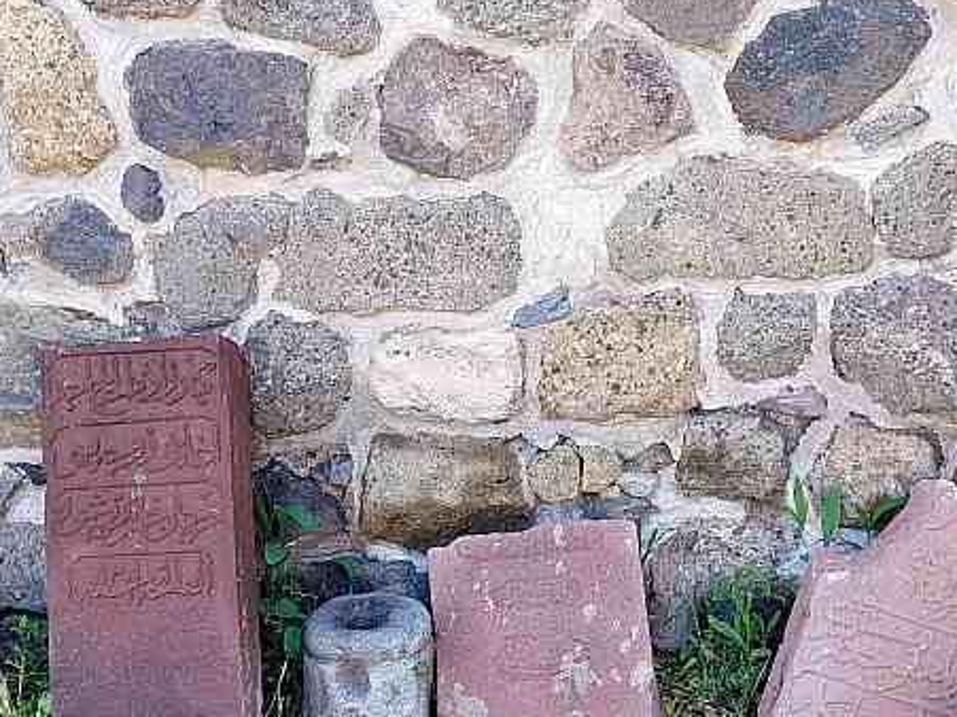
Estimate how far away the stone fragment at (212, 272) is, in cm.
316.1
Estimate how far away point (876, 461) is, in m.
3.308
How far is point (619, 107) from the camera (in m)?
3.173
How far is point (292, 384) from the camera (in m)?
3.351
